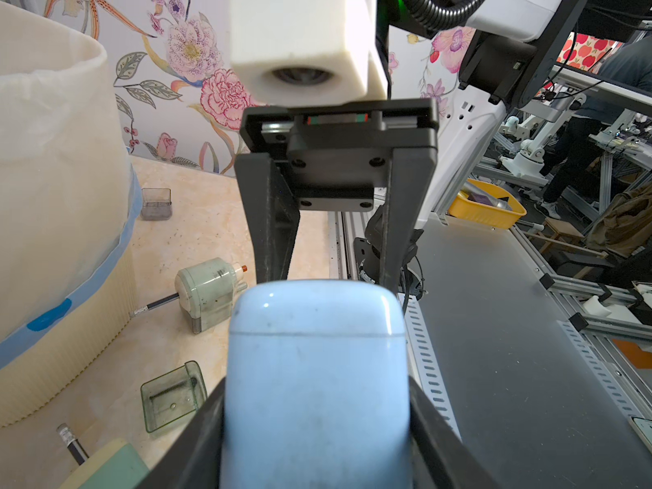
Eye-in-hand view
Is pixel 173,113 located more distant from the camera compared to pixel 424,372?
Yes

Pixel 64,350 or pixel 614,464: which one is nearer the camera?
Pixel 64,350

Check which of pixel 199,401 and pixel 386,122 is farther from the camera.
Pixel 199,401

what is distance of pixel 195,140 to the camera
0.70 meters

